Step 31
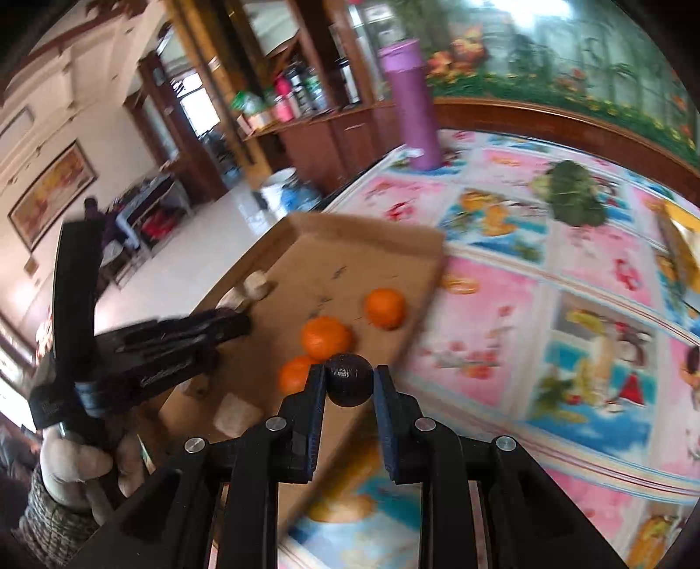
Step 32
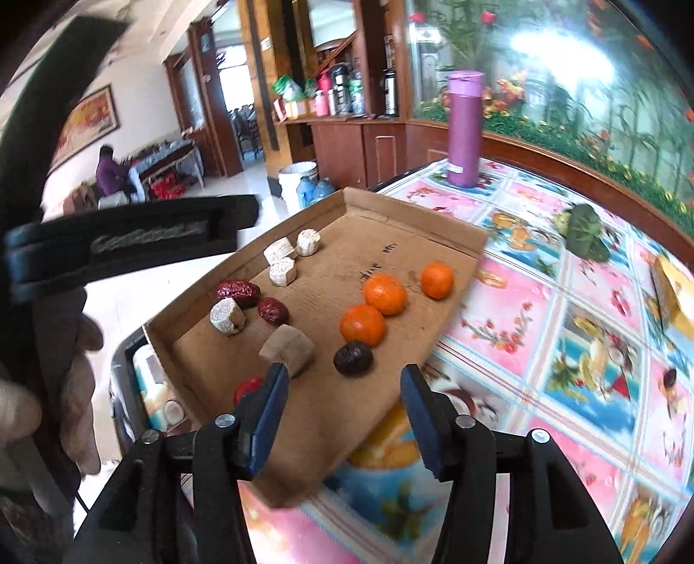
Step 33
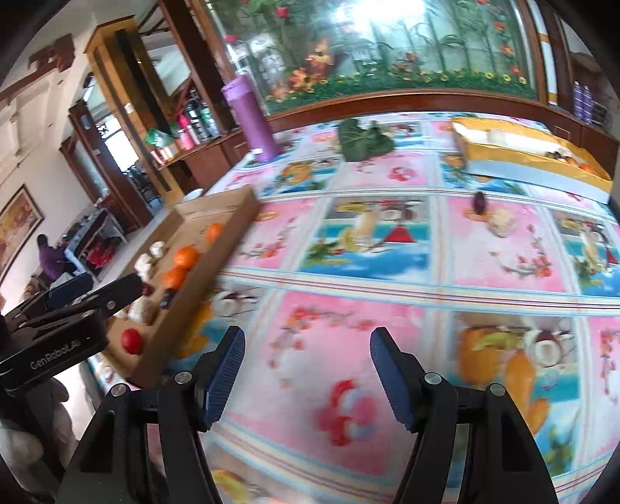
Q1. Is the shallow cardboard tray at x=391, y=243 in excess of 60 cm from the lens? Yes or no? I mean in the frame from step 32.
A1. no

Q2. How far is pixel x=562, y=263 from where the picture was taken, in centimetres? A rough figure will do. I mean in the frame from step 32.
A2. 26 cm

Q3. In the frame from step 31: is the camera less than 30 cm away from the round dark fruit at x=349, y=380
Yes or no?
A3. yes

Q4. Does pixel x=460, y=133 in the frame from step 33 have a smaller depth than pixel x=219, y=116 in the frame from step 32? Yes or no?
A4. yes

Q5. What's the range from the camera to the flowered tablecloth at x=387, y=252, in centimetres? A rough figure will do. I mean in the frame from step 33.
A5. 21 cm

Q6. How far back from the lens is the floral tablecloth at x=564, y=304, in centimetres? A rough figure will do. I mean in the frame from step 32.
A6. 21 cm

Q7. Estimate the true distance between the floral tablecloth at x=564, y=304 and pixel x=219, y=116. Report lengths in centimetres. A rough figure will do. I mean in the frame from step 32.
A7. 386 cm

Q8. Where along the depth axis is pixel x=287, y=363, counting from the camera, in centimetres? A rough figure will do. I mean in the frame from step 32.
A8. 17 cm

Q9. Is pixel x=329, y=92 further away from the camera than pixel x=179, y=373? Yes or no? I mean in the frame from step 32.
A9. yes

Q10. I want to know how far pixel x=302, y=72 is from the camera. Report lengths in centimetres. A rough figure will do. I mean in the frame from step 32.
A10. 149 cm

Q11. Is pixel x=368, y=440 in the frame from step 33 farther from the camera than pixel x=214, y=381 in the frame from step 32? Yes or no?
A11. no

